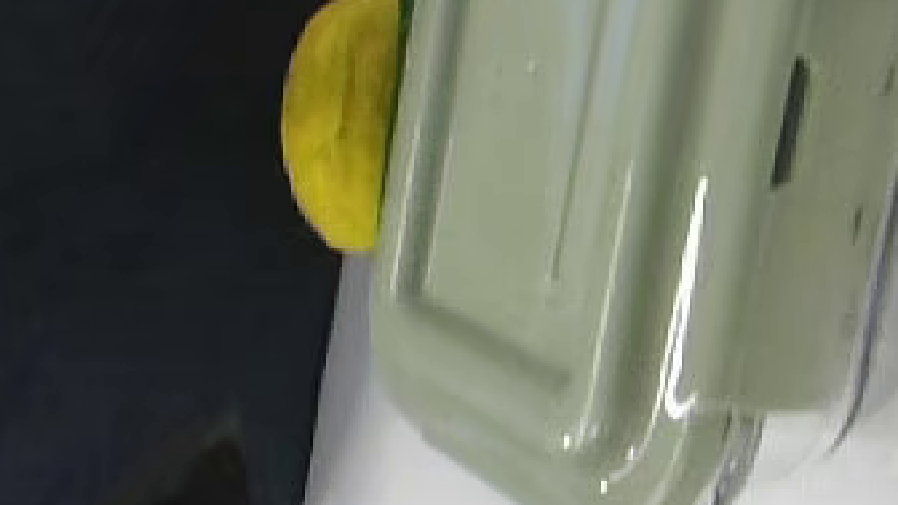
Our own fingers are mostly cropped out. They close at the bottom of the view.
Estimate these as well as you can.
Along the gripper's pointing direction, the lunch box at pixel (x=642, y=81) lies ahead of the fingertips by 3 inches.
